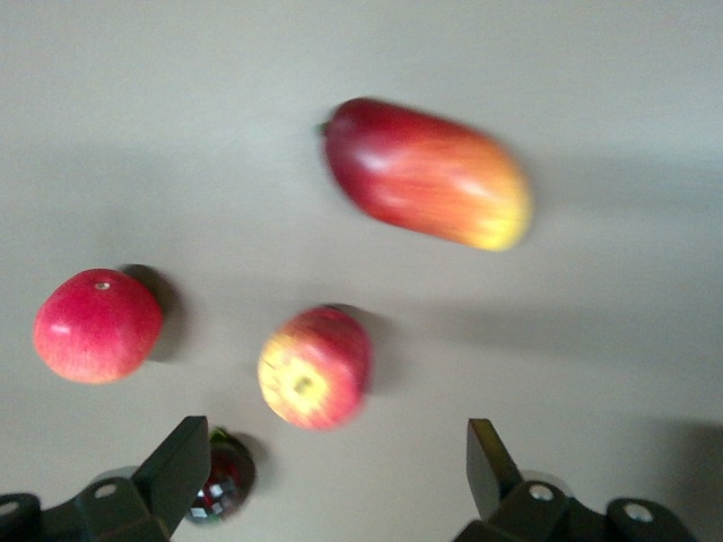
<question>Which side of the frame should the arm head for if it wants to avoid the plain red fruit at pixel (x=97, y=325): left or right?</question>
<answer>right</answer>
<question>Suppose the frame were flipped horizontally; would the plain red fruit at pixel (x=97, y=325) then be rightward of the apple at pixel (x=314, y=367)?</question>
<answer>yes</answer>
